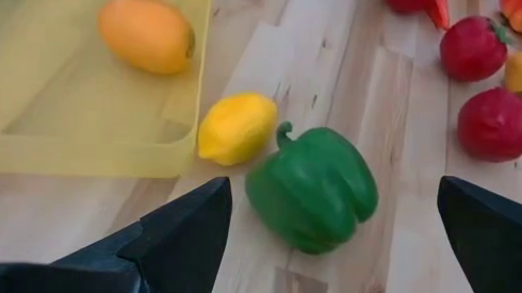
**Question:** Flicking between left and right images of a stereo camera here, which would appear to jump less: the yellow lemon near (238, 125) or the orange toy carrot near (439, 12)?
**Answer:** the orange toy carrot

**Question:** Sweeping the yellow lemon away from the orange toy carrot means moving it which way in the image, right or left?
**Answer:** left

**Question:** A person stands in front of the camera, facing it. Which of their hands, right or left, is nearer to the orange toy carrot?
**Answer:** left

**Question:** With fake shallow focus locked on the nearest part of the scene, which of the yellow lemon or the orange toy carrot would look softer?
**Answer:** the orange toy carrot

